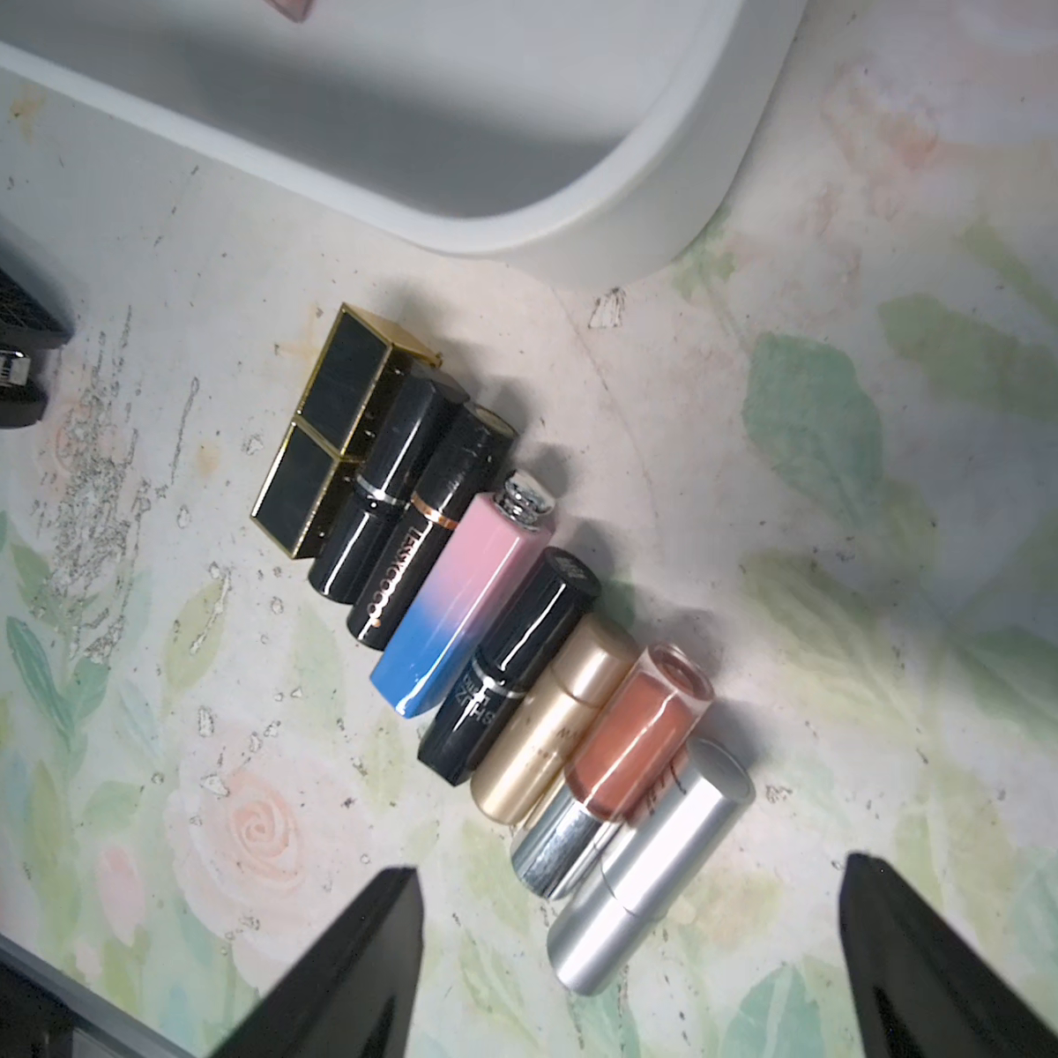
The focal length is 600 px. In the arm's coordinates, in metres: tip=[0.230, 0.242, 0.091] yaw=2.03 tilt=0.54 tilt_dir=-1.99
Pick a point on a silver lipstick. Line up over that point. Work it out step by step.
Silver lipstick: pixel (679, 844)
Spot straight below the gripper: (721, 721)
Gap right in the picture ≈ -0.007 m
Gap up in the picture ≈ -0.025 m
Picture right, in the arm's axes = (cos(yaw), sin(yaw)) = (cos(2.03), sin(2.03)) = (-0.443, 0.896)
Picture up, in the arm's axes = (-sin(yaw), cos(yaw)) = (-0.896, -0.443)
Move = gap right · picture right + gap up · picture up = -0.007 · (-0.443, 0.896) + (-0.025) · (-0.896, -0.443) = (0.026, 0.005) m
Target = tip + move = (0.230, 0.242) + (0.026, 0.005) = (0.256, 0.247) m
Length of the move = √(0.026² + 0.005²) = 0.026 m
Lined up to begin with (within 0.02 m)? 0.026 ≥ 0.02, so no
